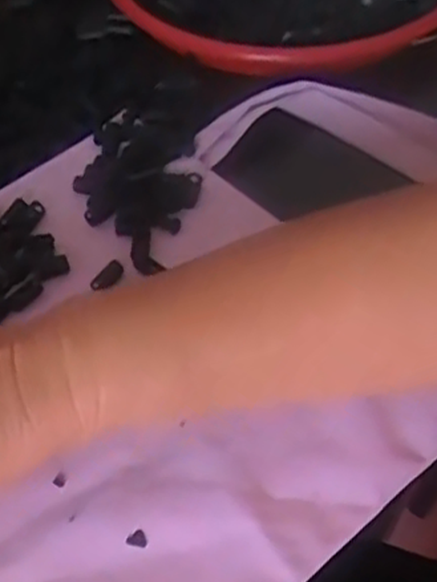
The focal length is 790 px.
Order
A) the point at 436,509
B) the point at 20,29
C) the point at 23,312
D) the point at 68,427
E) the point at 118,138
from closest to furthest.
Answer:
the point at 68,427, the point at 23,312, the point at 118,138, the point at 20,29, the point at 436,509

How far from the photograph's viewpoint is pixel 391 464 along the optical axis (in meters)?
0.332

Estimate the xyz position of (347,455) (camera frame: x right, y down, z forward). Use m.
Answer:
(0.053, 0.069, 0.332)

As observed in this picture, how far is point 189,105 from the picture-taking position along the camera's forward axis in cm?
47.5

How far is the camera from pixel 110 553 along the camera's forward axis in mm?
304

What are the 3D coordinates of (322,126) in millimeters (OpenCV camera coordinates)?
(57, -90, 467)

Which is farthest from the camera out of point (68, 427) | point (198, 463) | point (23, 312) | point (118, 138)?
point (118, 138)

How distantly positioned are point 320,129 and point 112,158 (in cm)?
11.9

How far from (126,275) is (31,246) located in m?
0.053

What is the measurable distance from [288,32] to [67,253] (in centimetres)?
19.0

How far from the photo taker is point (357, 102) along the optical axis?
18.52 inches

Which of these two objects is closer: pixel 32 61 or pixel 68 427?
pixel 68 427

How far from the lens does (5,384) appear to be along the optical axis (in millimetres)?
274

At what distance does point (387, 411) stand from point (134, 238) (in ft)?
0.512

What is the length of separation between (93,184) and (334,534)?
0.229 meters

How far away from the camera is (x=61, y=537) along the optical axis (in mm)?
307

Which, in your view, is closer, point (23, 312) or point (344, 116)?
point (23, 312)

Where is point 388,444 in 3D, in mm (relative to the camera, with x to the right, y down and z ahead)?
(71, 65, 336)

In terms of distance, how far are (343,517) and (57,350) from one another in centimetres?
13.6

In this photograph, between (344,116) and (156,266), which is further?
(344,116)

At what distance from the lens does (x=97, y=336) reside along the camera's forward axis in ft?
0.941

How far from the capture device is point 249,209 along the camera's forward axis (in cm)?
42.3

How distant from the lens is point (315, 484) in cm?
32.8
